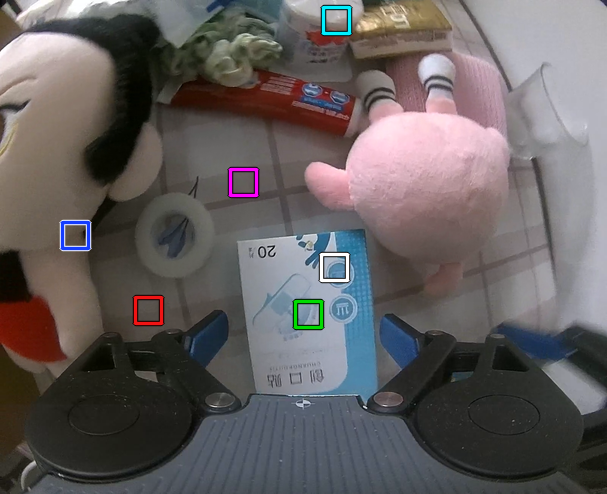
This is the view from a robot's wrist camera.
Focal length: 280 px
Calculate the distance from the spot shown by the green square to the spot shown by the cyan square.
15.0 centimetres
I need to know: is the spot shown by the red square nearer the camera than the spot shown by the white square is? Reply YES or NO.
NO
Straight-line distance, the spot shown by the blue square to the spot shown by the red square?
6.6 centimetres
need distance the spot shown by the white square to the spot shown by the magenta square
7.5 centimetres
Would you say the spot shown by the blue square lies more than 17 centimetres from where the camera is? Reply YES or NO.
NO
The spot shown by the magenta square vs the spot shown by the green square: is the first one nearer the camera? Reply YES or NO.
NO
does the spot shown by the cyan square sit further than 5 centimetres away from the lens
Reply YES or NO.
YES
